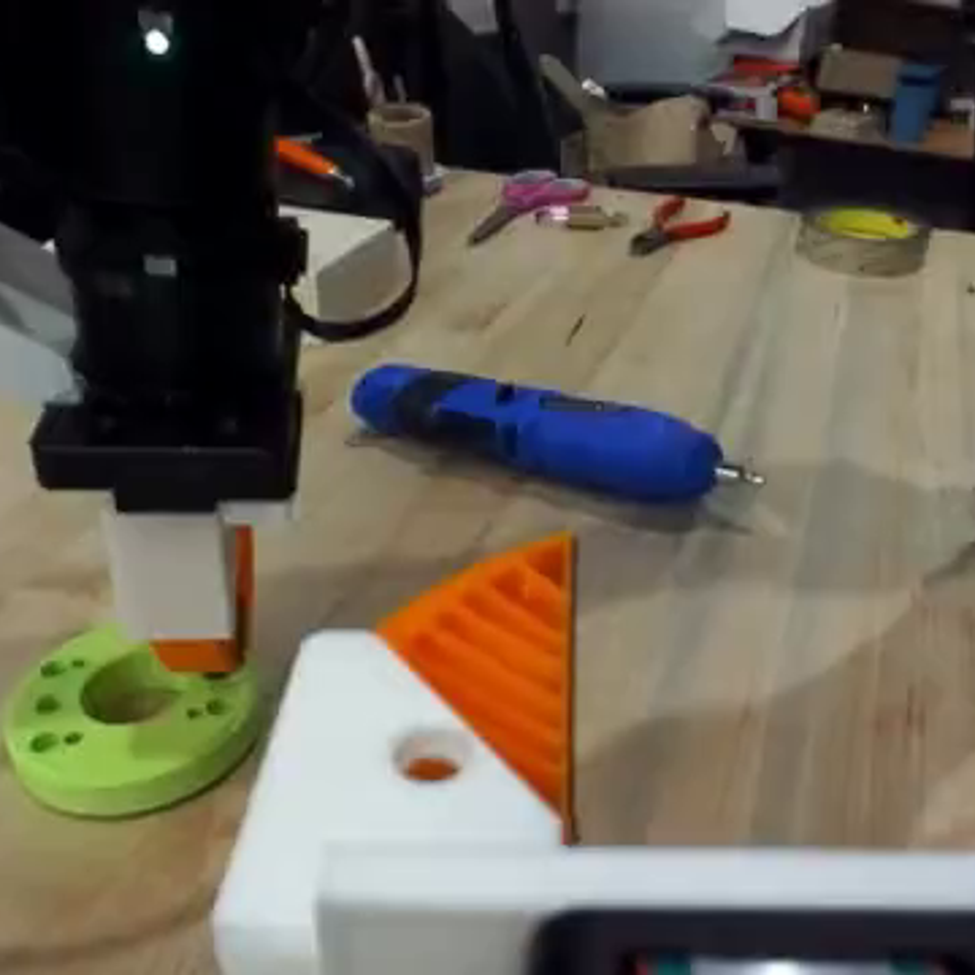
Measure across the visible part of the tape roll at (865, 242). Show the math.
Real span ≈ 10.0 cm
Opposite edges: (802, 231), (925, 251)
Apparent span = √((925 − 802)² + (251 − 231)²) = 125 px
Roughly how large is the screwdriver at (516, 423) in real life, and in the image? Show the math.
Real span ≈ 22.5 cm
Opposite edges: (358, 384), (760, 484)
Apparent span = √((760 − 358)² + (484 − 384)²) = 414 px
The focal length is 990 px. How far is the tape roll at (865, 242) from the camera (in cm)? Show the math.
Distance from the camera = focal length × real span / apparent span = 990 × 10.0 / 125 = 79.2 cm
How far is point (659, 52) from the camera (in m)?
2.02
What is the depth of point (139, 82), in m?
0.23
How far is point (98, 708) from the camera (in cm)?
36.8
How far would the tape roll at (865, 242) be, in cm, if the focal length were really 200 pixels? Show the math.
Distance from the camera = focal length × real span / apparent span = 200 × 10.0 / 125 = 16.0 cm
